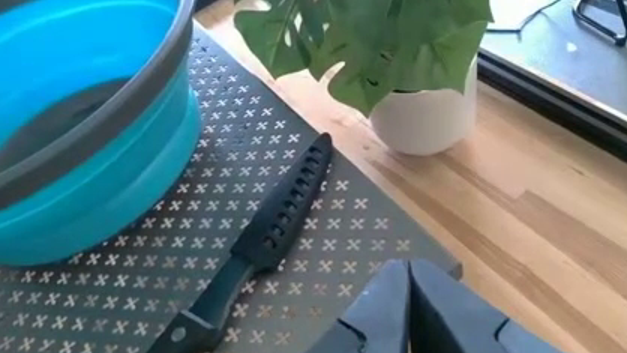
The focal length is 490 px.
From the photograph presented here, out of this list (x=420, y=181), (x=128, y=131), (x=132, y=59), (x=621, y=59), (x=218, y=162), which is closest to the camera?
(x=128, y=131)

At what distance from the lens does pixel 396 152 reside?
1.395ft

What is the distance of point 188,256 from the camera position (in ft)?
0.793

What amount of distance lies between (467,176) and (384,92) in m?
0.134

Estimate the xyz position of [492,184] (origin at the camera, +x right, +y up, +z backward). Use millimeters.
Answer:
(143, -6, -375)

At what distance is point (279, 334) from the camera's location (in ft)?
0.656

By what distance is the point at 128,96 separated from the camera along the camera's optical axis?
198 millimetres

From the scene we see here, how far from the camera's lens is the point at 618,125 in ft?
1.180

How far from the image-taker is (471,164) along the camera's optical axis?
1.291 ft

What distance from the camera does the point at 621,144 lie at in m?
0.351

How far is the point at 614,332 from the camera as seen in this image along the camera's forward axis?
28.0cm

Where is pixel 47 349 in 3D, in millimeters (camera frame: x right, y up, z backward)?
(-119, -78, -230)

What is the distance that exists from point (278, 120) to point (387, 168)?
6.16 inches

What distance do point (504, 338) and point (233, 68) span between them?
29.6 cm

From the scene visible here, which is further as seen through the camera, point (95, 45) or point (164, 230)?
point (95, 45)

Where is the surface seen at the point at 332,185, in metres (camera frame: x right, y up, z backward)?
(0.010, -0.005, -0.244)

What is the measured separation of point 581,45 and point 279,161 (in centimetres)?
175.0

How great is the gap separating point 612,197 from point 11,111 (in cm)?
41.0

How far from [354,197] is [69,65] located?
212mm

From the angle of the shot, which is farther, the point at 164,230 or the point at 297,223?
the point at 164,230

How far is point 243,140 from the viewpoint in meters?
0.285

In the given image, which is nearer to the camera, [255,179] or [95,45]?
[255,179]

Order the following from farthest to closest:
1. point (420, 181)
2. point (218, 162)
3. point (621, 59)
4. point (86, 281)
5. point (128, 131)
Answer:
point (621, 59) > point (420, 181) > point (218, 162) > point (86, 281) > point (128, 131)
